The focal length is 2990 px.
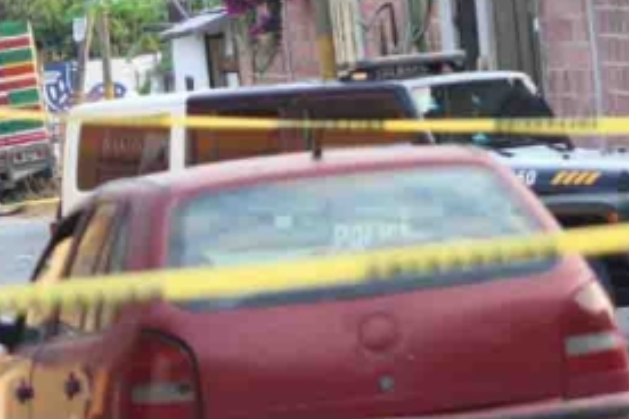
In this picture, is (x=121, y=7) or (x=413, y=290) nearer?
(x=413, y=290)

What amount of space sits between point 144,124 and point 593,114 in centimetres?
1070

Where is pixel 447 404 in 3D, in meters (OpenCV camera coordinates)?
(0.40, 0.58, 8.93)

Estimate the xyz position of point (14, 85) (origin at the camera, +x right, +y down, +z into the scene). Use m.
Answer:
(-6.26, -2.60, 62.37)

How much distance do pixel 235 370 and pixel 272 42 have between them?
4338 cm

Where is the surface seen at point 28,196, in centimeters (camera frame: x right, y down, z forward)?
(-588, -26, 6139)

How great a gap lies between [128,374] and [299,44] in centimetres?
4007

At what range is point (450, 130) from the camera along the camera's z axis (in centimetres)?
1890

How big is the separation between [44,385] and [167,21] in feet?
228

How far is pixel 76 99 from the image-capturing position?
2559 inches

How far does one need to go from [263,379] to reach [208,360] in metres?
0.17

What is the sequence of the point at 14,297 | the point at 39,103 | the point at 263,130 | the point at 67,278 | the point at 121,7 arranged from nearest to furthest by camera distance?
the point at 14,297 → the point at 67,278 → the point at 263,130 → the point at 39,103 → the point at 121,7

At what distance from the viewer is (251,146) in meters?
18.6

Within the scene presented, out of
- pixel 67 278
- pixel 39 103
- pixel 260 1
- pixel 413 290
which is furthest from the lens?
pixel 39 103

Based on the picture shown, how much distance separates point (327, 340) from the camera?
348 inches

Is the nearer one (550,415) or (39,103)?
(550,415)

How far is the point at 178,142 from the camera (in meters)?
18.5

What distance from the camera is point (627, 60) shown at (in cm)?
2777

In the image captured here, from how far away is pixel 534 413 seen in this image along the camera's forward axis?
8962 mm

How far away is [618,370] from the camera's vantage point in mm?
9136

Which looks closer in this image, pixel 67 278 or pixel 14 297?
pixel 14 297

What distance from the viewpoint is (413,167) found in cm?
949

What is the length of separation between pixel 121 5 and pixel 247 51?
59.3 ft
